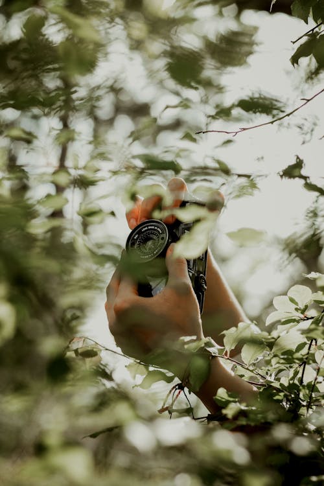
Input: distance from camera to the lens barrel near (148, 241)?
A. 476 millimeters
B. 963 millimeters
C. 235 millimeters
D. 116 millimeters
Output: B
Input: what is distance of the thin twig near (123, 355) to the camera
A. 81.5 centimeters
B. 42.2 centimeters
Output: A
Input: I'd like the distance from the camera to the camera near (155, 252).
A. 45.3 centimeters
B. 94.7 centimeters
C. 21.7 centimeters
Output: B
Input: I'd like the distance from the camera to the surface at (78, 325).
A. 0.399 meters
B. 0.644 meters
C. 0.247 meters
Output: B
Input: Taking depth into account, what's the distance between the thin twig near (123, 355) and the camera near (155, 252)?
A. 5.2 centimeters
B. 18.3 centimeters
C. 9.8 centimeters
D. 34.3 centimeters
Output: B
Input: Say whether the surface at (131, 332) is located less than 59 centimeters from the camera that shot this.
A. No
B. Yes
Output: A
